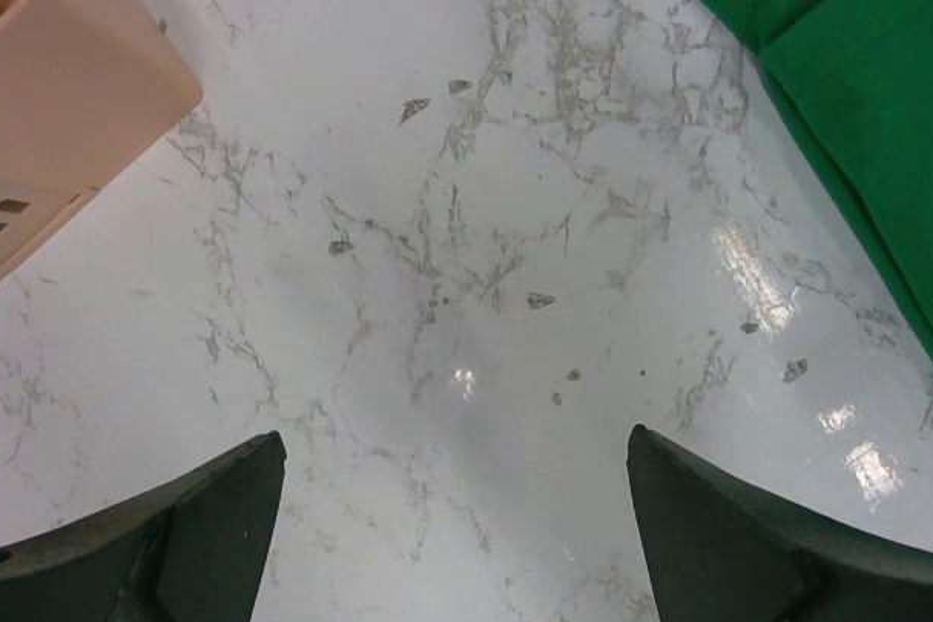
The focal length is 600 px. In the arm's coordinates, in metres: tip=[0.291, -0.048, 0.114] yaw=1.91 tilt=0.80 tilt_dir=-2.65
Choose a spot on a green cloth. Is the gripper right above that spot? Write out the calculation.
Green cloth: at (852, 65)
Going straight down, the gripper lands at: (495, 392)
Gap right in the image ≈ 0.121 m
Gap up in the image ≈ 0.113 m
Image right, in the arm's axes = (cos(yaw), sin(yaw)) = (cos(1.91), sin(1.91)) = (-0.333, 0.943)
Image up, in the arm's axes = (-sin(yaw), cos(yaw)) = (-0.943, -0.333)
Move = gap right × image right + gap up × image up = 0.121 × (-0.333, 0.943) + 0.113 × (-0.943, -0.333) = (-0.147, 0.076) m
Target = tip + move = (0.291, -0.048) + (-0.147, 0.076) = (0.144, 0.028) m
Distance to move = √((-0.147)² + 0.076²) = 0.165 m
Lined up (within 0.02 m)? 0.165 ≥ 0.02, so no
